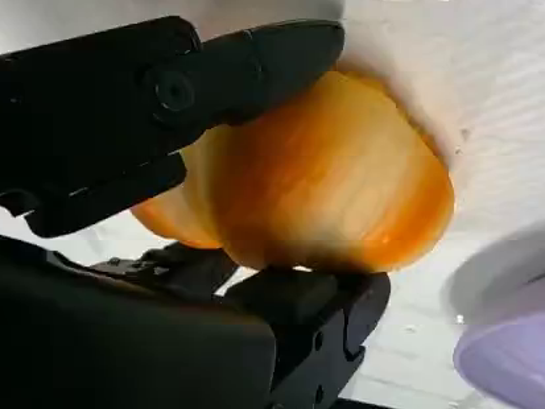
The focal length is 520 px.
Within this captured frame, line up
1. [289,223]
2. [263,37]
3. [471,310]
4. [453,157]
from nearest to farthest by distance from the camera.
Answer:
[263,37], [289,223], [453,157], [471,310]

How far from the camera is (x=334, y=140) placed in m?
0.12

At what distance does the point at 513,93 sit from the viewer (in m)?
0.12

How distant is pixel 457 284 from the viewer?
0.22 metres

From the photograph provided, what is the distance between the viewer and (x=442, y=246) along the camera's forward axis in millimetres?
194

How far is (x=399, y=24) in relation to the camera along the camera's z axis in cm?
11.8

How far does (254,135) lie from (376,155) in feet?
0.10

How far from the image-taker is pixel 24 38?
16.2cm

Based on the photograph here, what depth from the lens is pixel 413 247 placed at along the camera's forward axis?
13.0 cm

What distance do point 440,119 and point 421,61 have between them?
2.1cm

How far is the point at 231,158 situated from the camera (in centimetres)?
11.7

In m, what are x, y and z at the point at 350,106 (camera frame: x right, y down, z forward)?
(0.018, -0.022, 0.118)

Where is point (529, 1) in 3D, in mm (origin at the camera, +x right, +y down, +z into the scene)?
(53, -42, 104)

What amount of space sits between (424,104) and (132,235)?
0.18 m

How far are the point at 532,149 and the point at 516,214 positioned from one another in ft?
0.11

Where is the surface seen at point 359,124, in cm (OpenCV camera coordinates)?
(2.0, -1.8, 11.8)

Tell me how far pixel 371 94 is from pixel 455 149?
0.04 meters

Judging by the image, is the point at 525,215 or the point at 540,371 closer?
the point at 525,215

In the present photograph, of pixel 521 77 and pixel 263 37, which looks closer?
pixel 263 37

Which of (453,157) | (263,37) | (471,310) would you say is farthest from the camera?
(471,310)

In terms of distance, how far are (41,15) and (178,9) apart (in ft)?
0.15

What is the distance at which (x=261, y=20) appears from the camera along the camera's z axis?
0.422ft

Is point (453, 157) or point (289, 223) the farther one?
point (453, 157)
